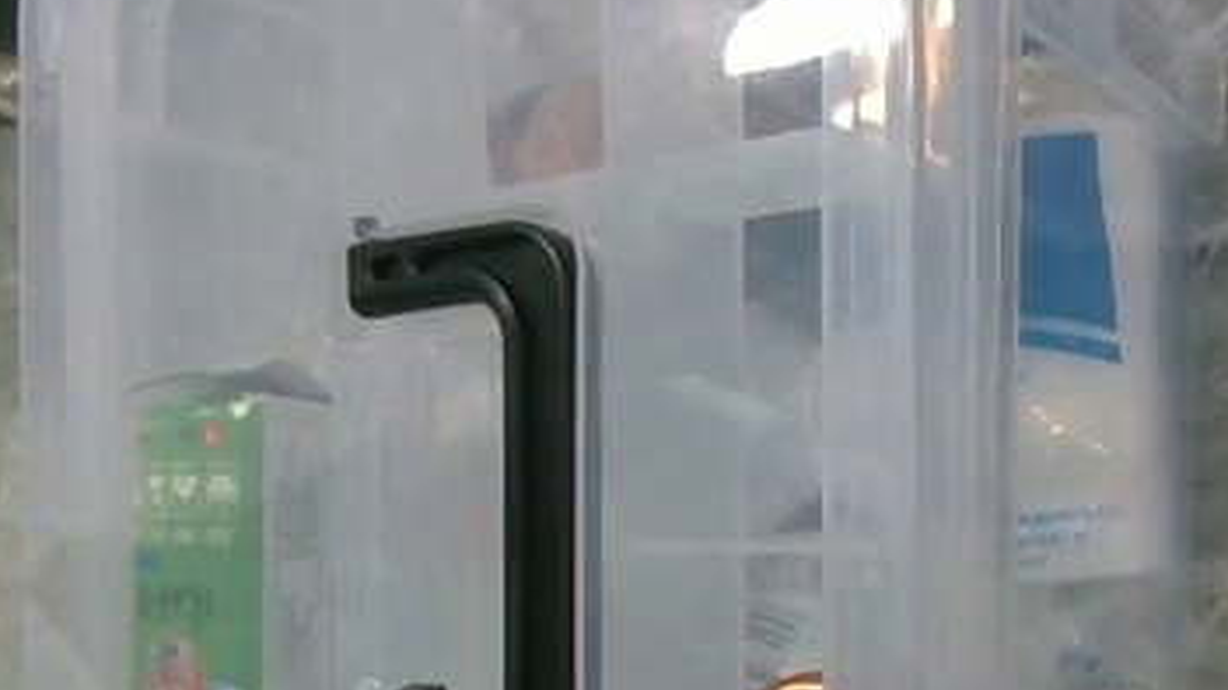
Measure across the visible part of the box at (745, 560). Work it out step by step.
Real span ≈ 20.5 cm
Edges: (33, 560), (1184, 560)
Apparent span = 1184 - 33 = 1151 px
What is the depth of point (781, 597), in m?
0.151
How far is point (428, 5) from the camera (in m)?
0.181
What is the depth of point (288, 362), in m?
0.194
